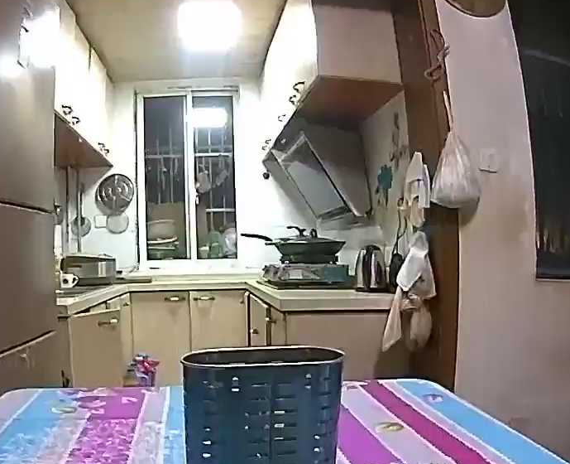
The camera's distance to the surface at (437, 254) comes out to 1.76 m.
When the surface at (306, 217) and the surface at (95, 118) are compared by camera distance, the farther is the surface at (306, 217).
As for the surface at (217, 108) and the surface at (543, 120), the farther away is the surface at (217, 108).
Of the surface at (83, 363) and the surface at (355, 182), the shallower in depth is the surface at (83, 363).
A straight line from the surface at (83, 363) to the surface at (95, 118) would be 1.75 m long.
